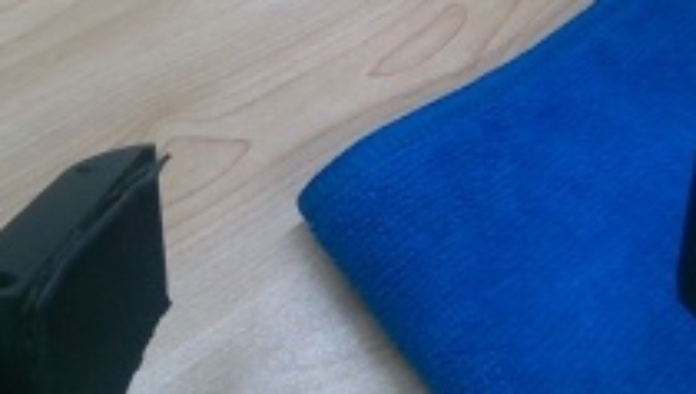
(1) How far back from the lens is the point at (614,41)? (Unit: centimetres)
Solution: ~18.6 cm
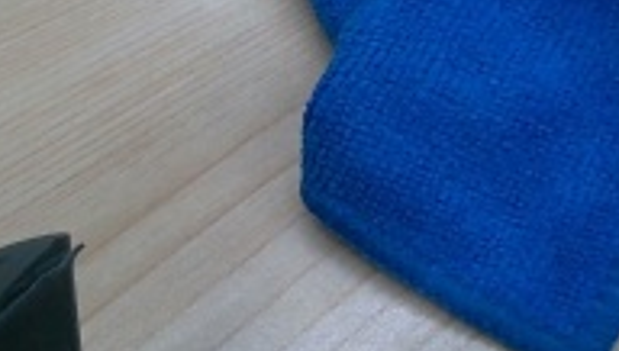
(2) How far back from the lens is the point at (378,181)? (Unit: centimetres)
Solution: ~12.9 cm
